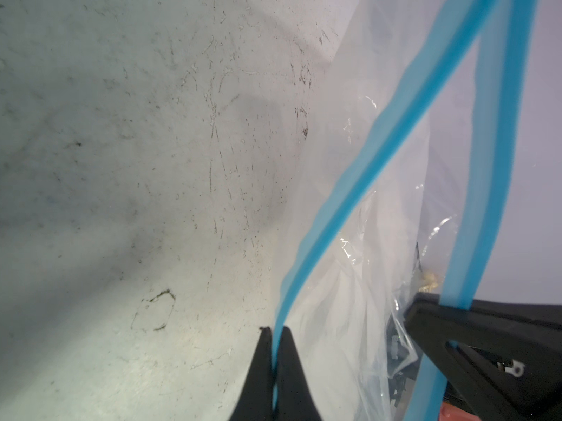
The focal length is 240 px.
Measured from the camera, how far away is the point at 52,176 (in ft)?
0.341

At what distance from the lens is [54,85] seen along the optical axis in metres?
0.107

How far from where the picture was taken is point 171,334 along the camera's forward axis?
0.455 ft

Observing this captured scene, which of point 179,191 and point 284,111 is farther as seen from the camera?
point 284,111

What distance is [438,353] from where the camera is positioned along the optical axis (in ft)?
0.350

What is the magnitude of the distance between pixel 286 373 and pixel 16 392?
110mm

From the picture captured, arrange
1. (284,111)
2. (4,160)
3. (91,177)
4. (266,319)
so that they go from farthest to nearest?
(284,111) → (266,319) → (91,177) → (4,160)

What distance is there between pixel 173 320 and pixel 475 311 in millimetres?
154

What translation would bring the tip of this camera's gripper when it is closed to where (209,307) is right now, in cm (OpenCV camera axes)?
(-4.6, 1.1, 6.4)

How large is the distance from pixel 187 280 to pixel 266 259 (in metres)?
0.072

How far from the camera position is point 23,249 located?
96mm

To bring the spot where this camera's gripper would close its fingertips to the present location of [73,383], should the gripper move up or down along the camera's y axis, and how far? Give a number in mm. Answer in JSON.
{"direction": "down", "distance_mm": 23}

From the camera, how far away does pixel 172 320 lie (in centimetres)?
14.0

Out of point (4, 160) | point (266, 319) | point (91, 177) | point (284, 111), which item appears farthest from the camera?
point (284, 111)

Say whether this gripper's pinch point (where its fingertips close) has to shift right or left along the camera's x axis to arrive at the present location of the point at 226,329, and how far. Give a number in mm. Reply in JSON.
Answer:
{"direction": "left", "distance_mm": 37}

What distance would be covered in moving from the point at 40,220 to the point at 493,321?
194mm

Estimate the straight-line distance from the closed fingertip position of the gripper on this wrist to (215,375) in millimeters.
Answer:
93

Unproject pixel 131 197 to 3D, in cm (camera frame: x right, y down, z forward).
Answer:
(-8.2, -0.7, 12.8)

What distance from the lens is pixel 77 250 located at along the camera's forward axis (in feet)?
0.357

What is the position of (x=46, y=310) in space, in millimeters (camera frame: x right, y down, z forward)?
(-100, 40, 100)

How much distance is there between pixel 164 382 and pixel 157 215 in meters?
0.089

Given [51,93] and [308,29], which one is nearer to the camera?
[51,93]

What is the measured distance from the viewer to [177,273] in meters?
0.145

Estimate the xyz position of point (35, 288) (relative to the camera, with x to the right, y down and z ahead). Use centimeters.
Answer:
(-10.3, 3.1, 9.8)

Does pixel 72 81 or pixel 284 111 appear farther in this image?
pixel 284 111

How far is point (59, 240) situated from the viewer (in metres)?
0.105

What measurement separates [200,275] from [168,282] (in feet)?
0.069
